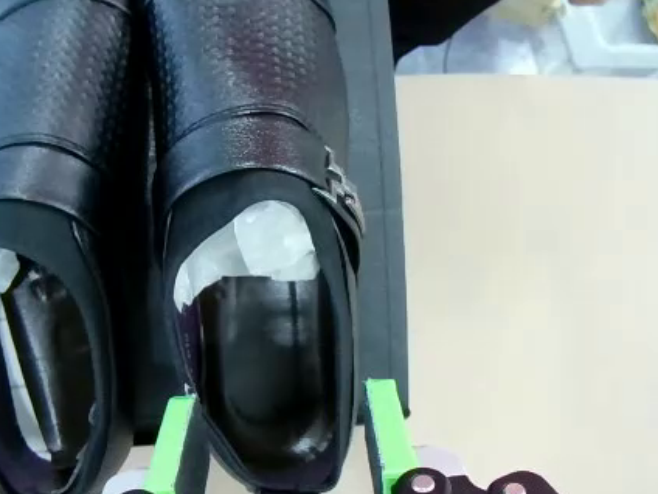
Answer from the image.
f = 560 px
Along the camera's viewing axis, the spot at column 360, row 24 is 26.1 centimetres out.
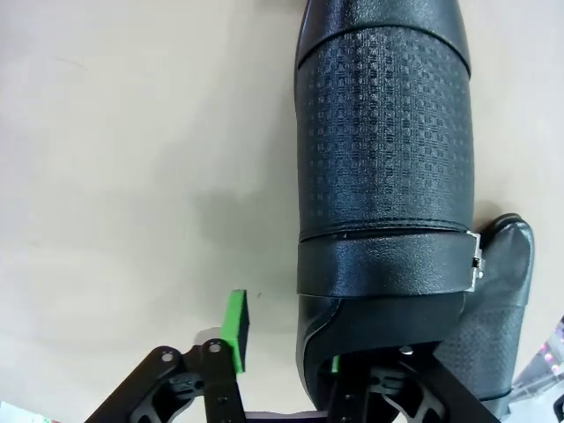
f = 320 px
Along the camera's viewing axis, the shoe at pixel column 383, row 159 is 10.4 centimetres out.
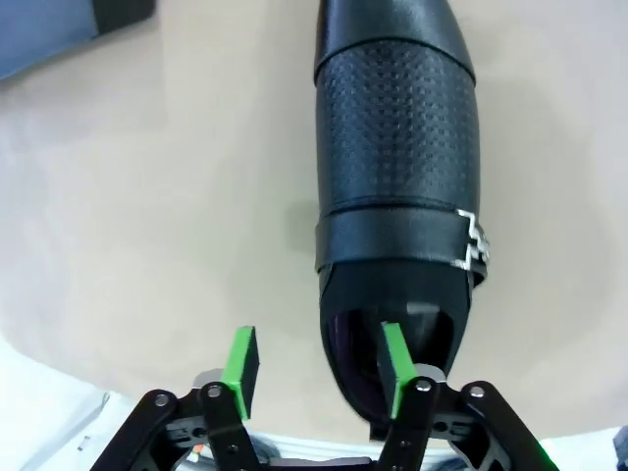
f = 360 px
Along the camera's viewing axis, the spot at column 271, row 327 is 28.5 centimetres out.
